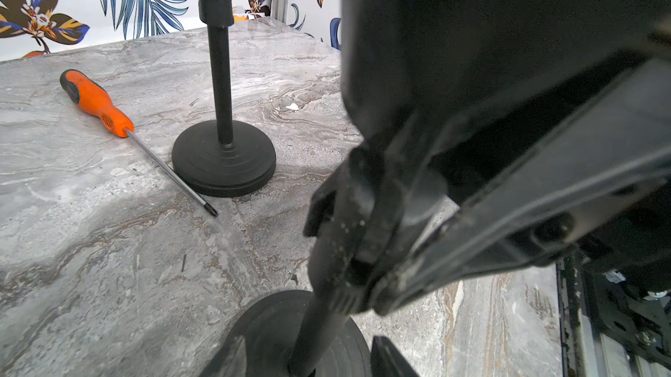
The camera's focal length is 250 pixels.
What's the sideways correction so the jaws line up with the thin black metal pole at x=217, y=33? 7.2 cm left
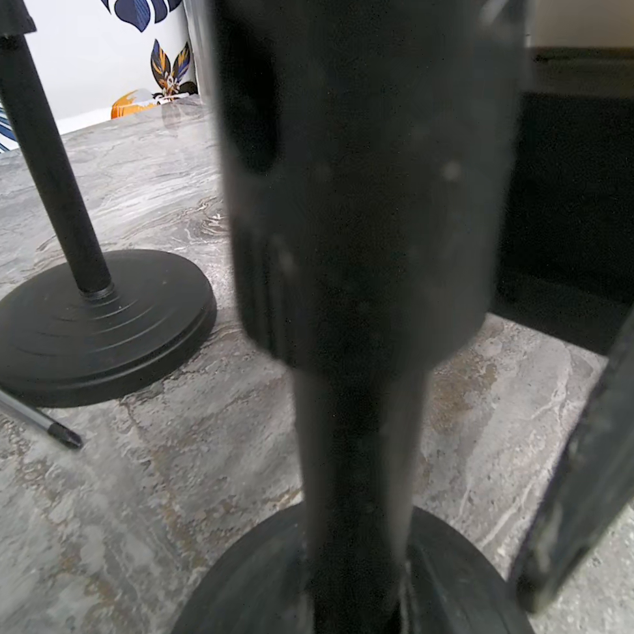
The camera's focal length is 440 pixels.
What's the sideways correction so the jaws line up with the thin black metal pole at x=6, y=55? 13.2 cm left
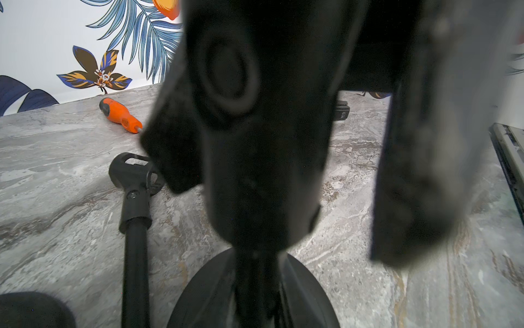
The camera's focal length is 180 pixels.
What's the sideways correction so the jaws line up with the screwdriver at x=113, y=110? 24.0 cm left
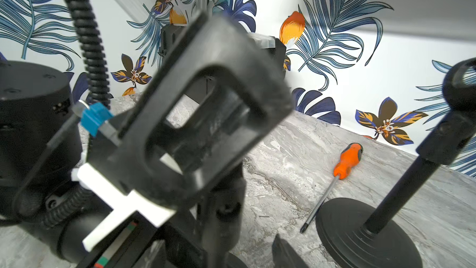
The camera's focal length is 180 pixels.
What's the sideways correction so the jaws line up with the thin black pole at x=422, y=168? 19.2 cm right
